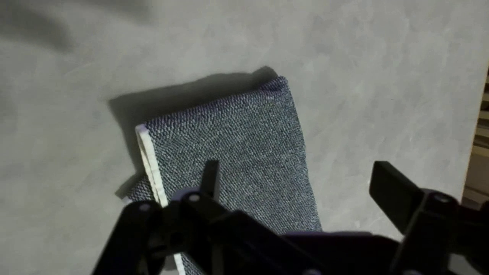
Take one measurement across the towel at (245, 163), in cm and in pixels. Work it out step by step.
True size ≈ 21.3 cm
Edge pixels: (134, 186), (305, 152)
Size in pixels = √((305 - 134)² + (186 - 152)²) = 174 px
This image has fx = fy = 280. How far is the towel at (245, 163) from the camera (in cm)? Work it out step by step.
Depth = focal length × true size / size in pixels = 280 × 21.3 / 174 = 34.3 cm
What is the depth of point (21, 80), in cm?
24.0
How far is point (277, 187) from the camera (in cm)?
36.5
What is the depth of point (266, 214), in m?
0.372
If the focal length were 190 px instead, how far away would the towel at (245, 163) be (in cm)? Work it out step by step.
Depth = focal length × true size / size in pixels = 190 × 21.3 / 174 = 23.3 cm
